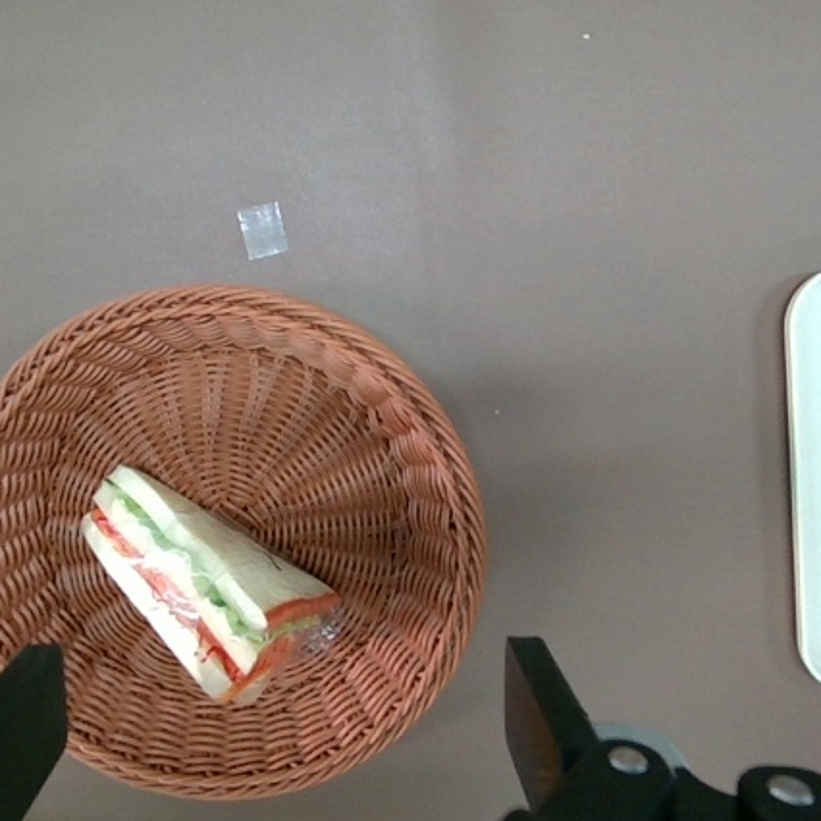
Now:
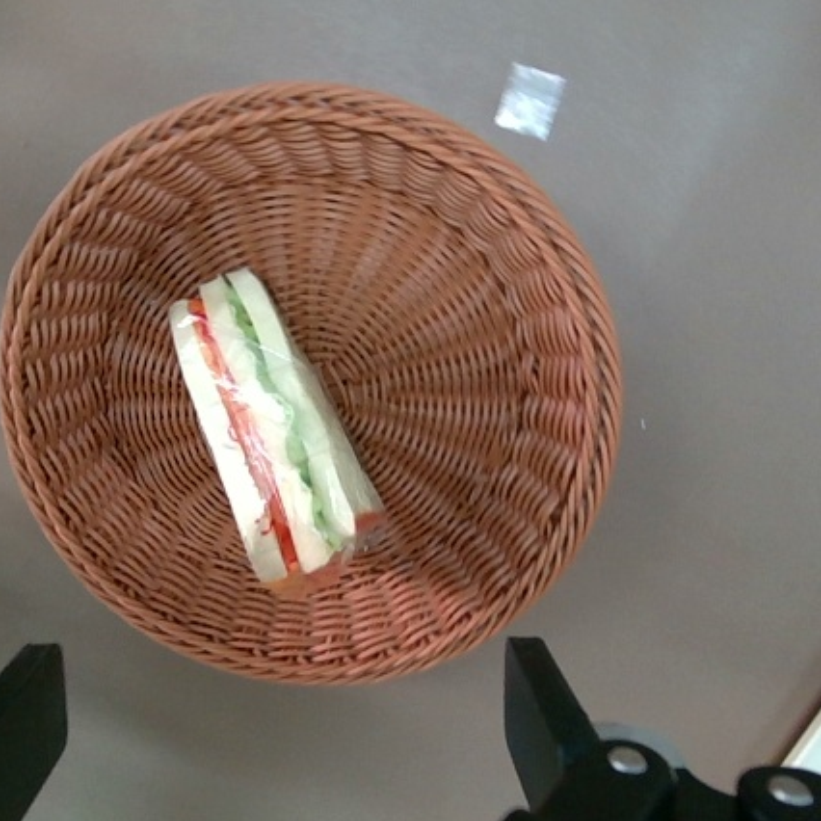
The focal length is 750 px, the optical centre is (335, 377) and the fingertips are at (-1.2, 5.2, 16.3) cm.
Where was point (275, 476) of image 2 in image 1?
[196, 612]
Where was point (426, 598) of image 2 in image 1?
[405, 643]
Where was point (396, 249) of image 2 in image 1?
[224, 389]
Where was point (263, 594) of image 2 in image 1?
[281, 714]
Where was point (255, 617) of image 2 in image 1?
[281, 736]
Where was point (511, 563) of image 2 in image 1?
[446, 579]
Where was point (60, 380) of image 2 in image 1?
[29, 626]
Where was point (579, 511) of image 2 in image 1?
[465, 511]
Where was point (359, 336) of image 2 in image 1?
[234, 468]
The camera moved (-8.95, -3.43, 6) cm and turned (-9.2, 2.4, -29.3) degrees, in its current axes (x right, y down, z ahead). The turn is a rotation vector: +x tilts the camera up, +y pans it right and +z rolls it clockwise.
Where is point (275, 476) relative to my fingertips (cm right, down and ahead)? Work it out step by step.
Match in image 1: (196, 612)
Lens distortion: small
Without the rotation = (196, 612) rotated by (9.2, -2.4, 29.3) degrees = (103, 389)
Shift in x = 103 - 275 = -172 px
Pixels from centre = 103 - 335 = -232 px
Depth = (focal length · move right - pixels from centre · move ahead) / shift = (750 · (-8.95) - (-232) · 6) / (-172) = (-6712.5 - (-1392)) / (-172) = -5320.5 / (-172) = 30.9 cm
Right of the camera = (x - centre x) · depth / focal length = (275 - 335) · 30.9 / 750 = -2.5 cm
Down from the camera = (y - centre y) · depth / focal length = (476 - 377) · 30.9 / 750 = 4.1 cm
From the fingertips = (right, down, depth) - fingertips = (-2.5, 4.1, 30.9) - (-1.2, 5.2, 16.3) = (-1.3, -1.1, 14.6) cm
Between the fingers? no
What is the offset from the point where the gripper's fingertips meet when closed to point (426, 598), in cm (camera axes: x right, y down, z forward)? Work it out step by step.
Match in image 1: (405, 643)
Lens distortion: small
Without the rotation = (405, 643) rotated by (9.2, -2.4, 29.3) degrees = (269, 511)
Shift in x = 269 - 426 = -157 px
Pixels from centre = 269 - 335 = -66 px
Depth = (focal length · move right - pixels from centre · move ahead) / shift = (750 · (-8.95) - (-66) · 6) / (-157) = (-6712.5 - (-396)) / (-157) = -6316.5 / (-157) = 40.2 cm
Right of the camera = (x - centre x) · depth / focal length = (426 - 335) · 40.2 / 750 = 4.9 cm
Down from the camera = (y - centre y) · depth / focal length = (598 - 377) · 40.2 / 750 = 11.8 cm
From the fingertips = (right, down, depth) - fingertips = (4.9, 11.8, 40.2) - (-1.2, 5.2, 16.3) = (6.1, 6.6, 23.9) cm
Between the fingers? no
